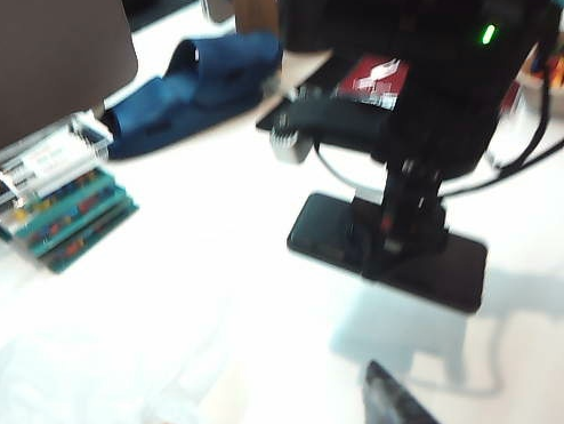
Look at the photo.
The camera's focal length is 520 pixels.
**If you had to point to where the power bank at <427, 265> is, would you point left or right of centre?**
right

**If the camera rolled a full turn around its lens axis, which side of the image would the bag at <96, 375> be on, left or right?**
left

